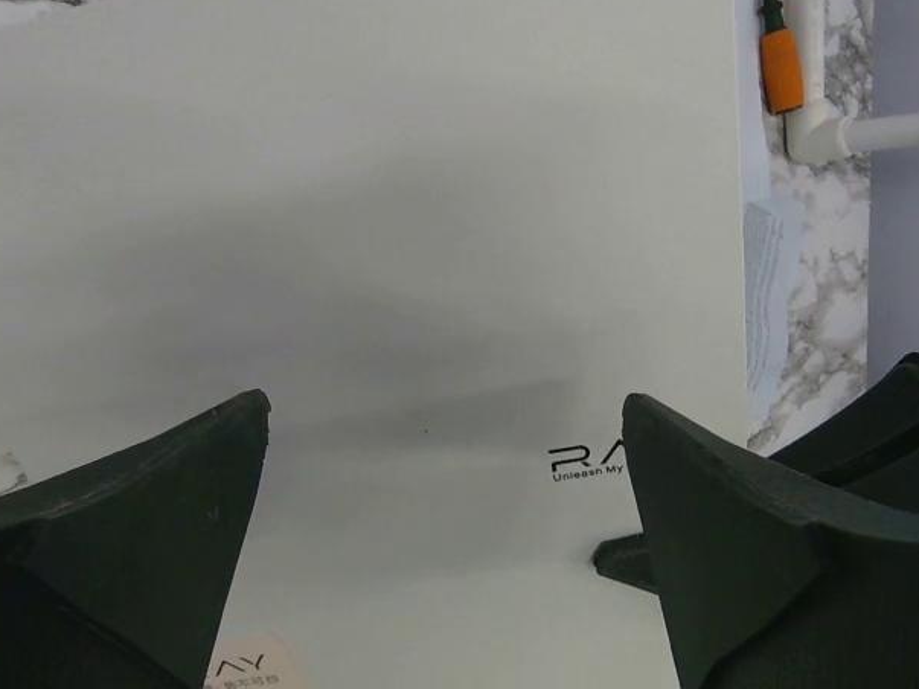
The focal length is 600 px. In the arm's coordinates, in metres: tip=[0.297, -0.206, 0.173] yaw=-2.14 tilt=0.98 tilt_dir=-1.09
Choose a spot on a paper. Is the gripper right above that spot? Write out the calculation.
Paper: at (258, 662)
Going straight down, the gripper lands at: (383, 388)
Offset right in the picture: about -0.017 m
Offset up in the picture: about -0.119 m
Picture right, in the arm's axes = (cos(yaw), sin(yaw)) = (cos(-2.14), sin(-2.14)) = (-0.539, -0.842)
Picture up, in the arm's axes = (-sin(yaw), cos(yaw)) = (0.842, -0.539)
Move = offset right * picture right + offset up * picture up = -0.017 * (-0.539, -0.842) + (-0.119) * (0.842, -0.539) = (-0.091, 0.078) m
Goal = tip + move = (0.297, -0.206) + (-0.091, 0.078) = (0.206, -0.128) m
Distance to move = sqrt((-0.091)^2 + 0.078^2) = 0.120 m
Lined up (within 0.02 m)? 0.120 >= 0.02, so no
